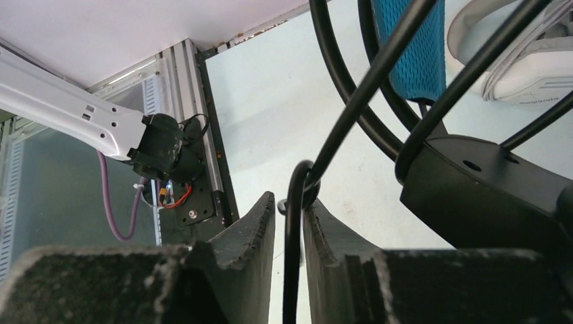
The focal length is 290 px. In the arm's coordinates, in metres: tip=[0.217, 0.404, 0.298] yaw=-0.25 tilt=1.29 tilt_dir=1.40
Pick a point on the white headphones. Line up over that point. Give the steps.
White headphones: pixel (526, 80)
Spot straight below the gripper: (348, 250)
Error right in the picture ≈ 0.232 m
Error up in the picture ≈ 0.178 m
Picture right, in the arm's axes = (cos(yaw), sin(yaw)) = (cos(-0.25), sin(-0.25)) = (0.969, -0.247)
Picture up, in the arm's axes = (-sin(yaw), cos(yaw)) = (0.247, 0.969)
Move = error right * picture right + error up * picture up = 0.232 * (0.969, -0.247) + 0.178 * (0.247, 0.969) = (0.269, 0.115) m
New position = tip + move = (0.217, 0.404) + (0.269, 0.115) = (0.486, 0.519) m
Distance to move = sqrt(0.269^2 + 0.115^2) = 0.293 m
Lined up before the move (within 0.02 m)? 0.293 >= 0.02, so no
